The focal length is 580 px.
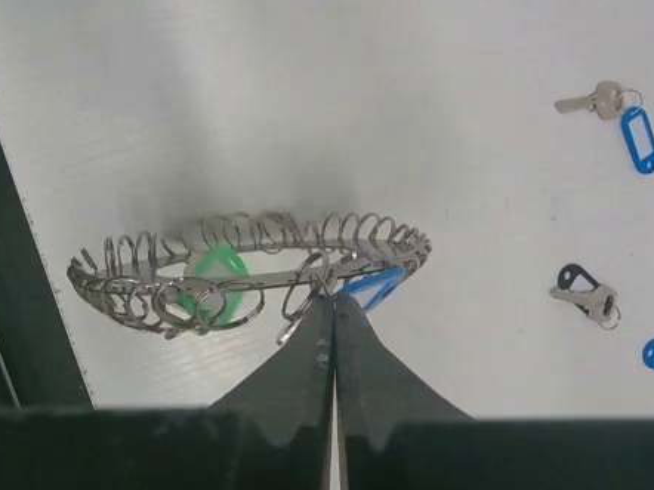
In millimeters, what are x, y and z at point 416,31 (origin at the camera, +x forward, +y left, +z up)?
(337, -53, 126)

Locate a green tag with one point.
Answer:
(219, 270)

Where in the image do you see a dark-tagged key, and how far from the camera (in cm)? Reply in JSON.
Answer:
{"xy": [582, 292], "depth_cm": 38.6}

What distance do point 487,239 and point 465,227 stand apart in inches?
0.71

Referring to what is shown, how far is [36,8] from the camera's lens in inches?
11.08

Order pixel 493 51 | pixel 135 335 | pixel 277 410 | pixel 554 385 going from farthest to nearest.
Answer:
pixel 554 385 → pixel 493 51 → pixel 135 335 → pixel 277 410

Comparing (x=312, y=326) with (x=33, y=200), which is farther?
(x=33, y=200)

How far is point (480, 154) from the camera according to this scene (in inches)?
14.06

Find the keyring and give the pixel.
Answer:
(252, 237)

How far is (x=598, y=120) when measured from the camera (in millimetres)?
380

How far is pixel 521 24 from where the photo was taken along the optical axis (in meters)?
0.357

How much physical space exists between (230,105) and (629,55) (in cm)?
27.2

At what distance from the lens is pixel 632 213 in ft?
1.297

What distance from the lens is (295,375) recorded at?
0.093 metres

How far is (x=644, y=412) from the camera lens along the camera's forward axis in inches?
16.34

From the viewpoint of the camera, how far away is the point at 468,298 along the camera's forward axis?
36.4 cm

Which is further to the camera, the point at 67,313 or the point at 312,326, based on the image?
the point at 67,313

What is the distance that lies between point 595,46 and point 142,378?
0.348 meters

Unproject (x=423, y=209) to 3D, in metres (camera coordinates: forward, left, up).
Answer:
(0.349, -0.059, 0.022)

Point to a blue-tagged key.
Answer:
(375, 283)

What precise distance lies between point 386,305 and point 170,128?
16.0 centimetres
